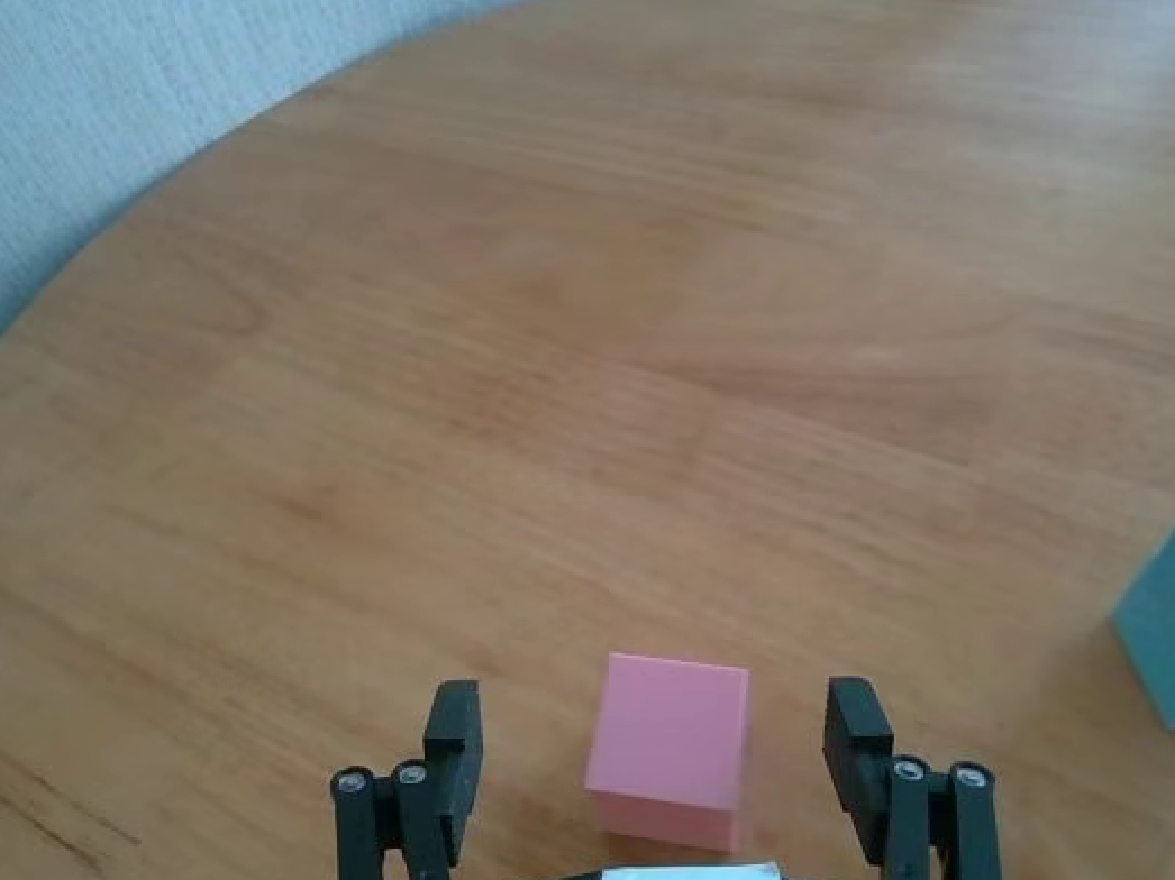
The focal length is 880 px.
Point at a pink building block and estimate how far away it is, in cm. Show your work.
Position in the image: (670, 735)
Opposite edges: (658, 838), (679, 662)
Apparent span = √((679 - 658)² + (838 - 662)²) = 177 px
Physical span ≈ 3.8 cm
Depth = focal length · physical span / apparent span = 880 · 3.8 / 177 = 18.9 cm
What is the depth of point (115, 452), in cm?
29.3
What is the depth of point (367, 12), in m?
0.433
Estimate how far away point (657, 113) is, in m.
0.374
